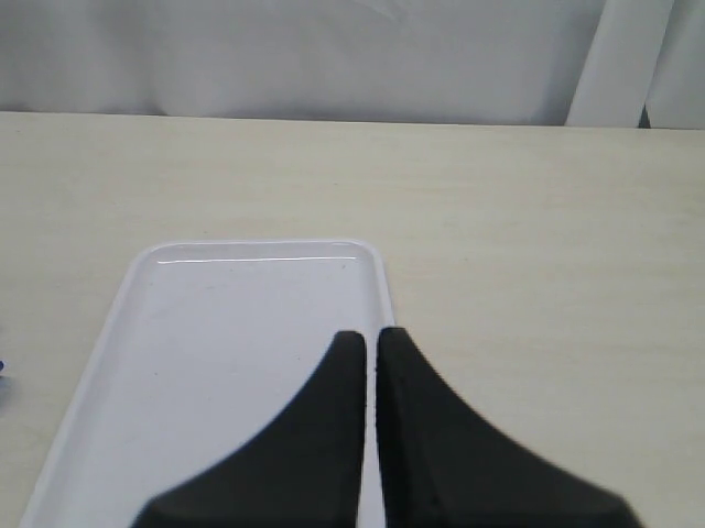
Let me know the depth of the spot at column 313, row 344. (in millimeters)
377

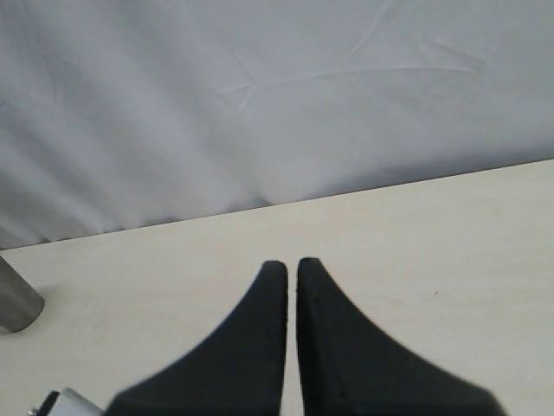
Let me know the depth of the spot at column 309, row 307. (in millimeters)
89

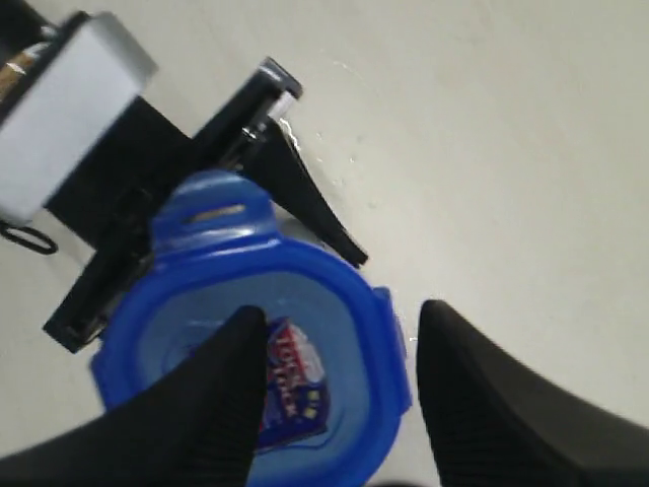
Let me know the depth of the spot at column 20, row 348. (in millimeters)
328

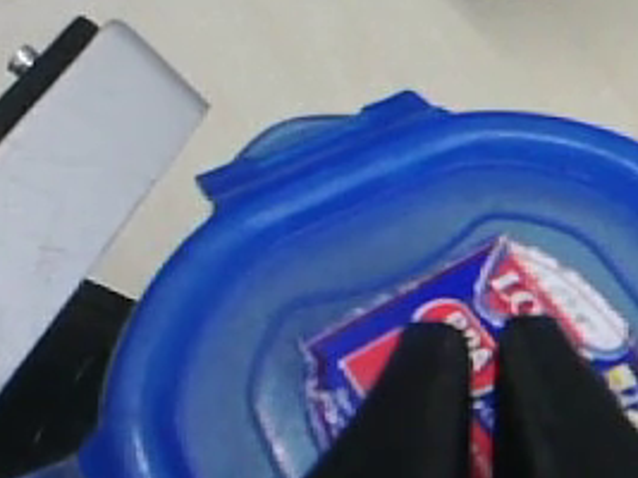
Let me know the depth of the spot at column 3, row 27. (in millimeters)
449

